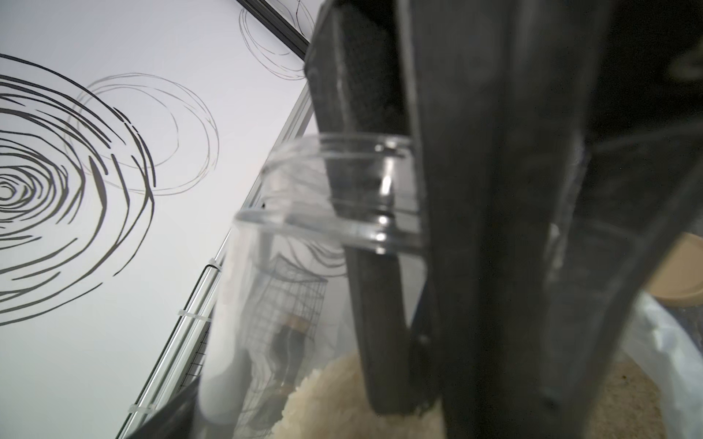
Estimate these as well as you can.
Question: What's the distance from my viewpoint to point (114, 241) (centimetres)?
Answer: It's about 34.9 cm away.

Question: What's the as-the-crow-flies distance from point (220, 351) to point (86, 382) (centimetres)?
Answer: About 24.7 cm, straight-line.

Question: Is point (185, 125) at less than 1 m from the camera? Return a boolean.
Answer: true

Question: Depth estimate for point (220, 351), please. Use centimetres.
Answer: That's 21.3 cm.

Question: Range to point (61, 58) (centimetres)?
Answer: I'd say 35.5 cm.

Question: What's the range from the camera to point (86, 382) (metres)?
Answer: Close to 0.304 m.

